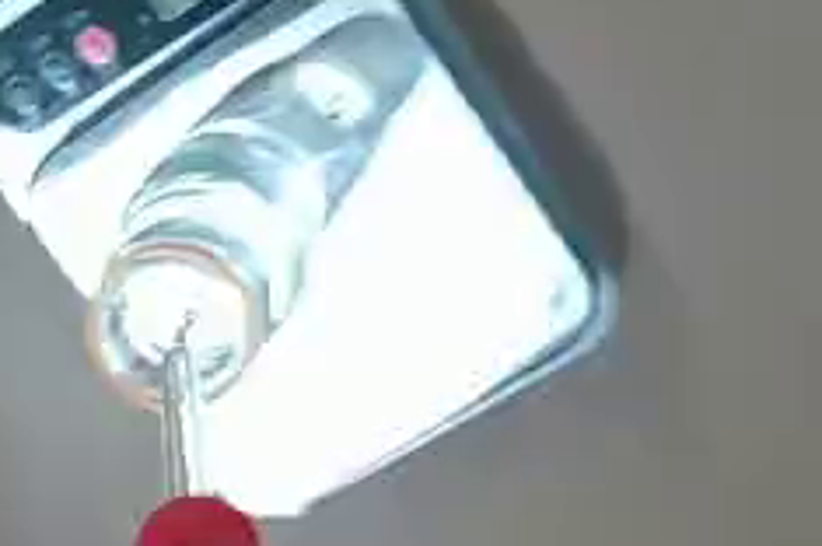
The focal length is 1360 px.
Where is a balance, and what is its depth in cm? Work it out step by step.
Location: (211, 78)
Edges: (71, 282), (464, 39)
Apparent span = √((464 − 71)² + (282 − 39)²) = 462 px
True span ≈ 14.7 cm
Distance from the camera = focal length × true span ÷ apparent span = 1360 × 14.7 ÷ 462 = 43.3 cm
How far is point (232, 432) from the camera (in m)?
0.444
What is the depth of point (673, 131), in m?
0.432
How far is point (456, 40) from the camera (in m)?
0.416
